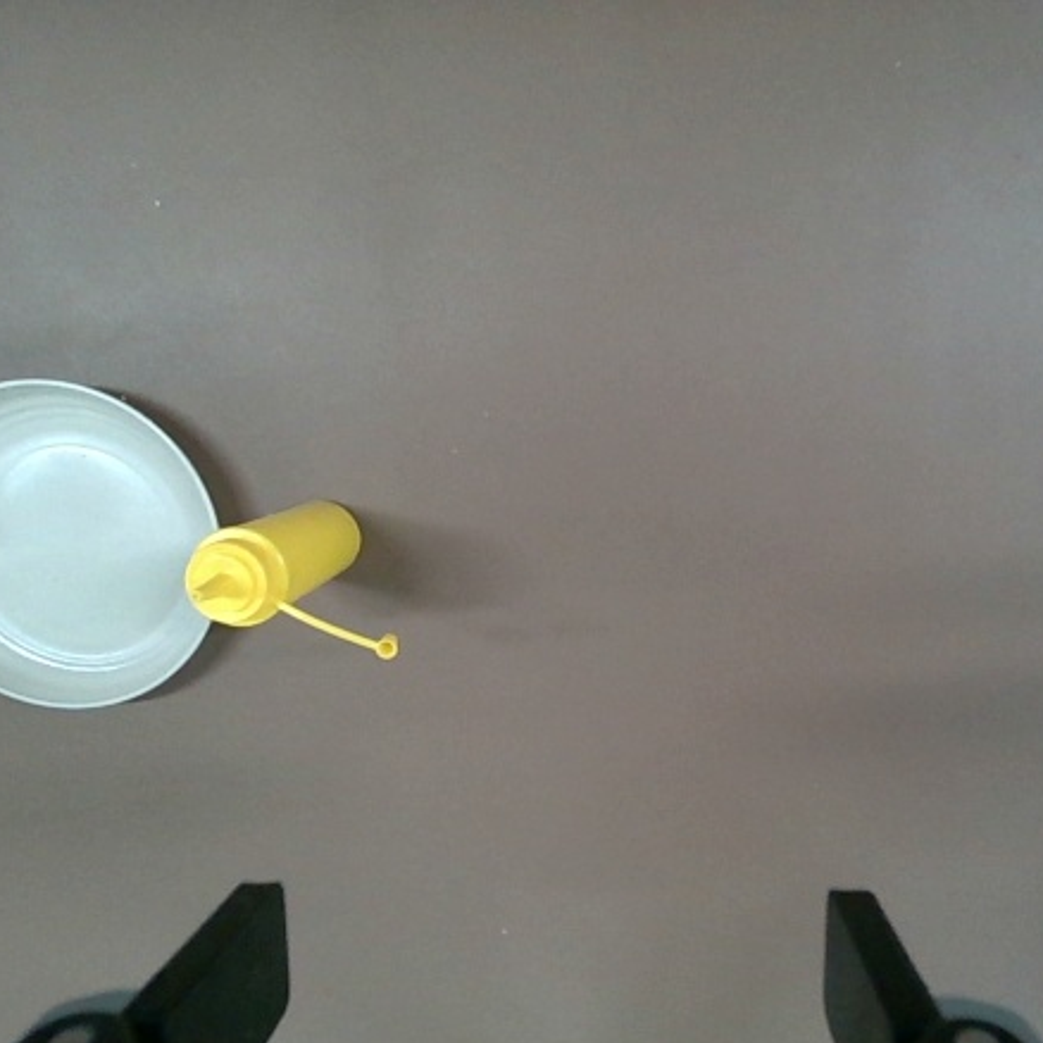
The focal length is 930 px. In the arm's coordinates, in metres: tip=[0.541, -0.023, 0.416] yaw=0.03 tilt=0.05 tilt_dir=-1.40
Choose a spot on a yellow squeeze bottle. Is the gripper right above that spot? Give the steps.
Yellow squeeze bottle: pixel (251, 570)
Spot straight below the gripper: (596, 562)
Error right in the picture ≈ -0.157 m
Error up in the picture ≈ 0.020 m
Picture right, in the arm's axes = (cos(yaw), sin(yaw)) = (cos(0.03), sin(0.03)) = (1.000, 0.030)
Picture up, in the arm's axes = (-sin(yaw), cos(yaw)) = (-0.030, 1.000)
Move = error right · picture right + error up · picture up = -0.157 · (1.000, 0.030) + 0.020 · (-0.030, 1.000) = (-0.158, 0.015) m
Target = tip + move = (0.541, -0.023) + (-0.158, 0.015) = (0.383, -0.008) m
Distance to move = √((-0.158)² + 0.015²) = 0.159 m
Lined up (within 0.02 m)? 0.159 ≥ 0.02, so no
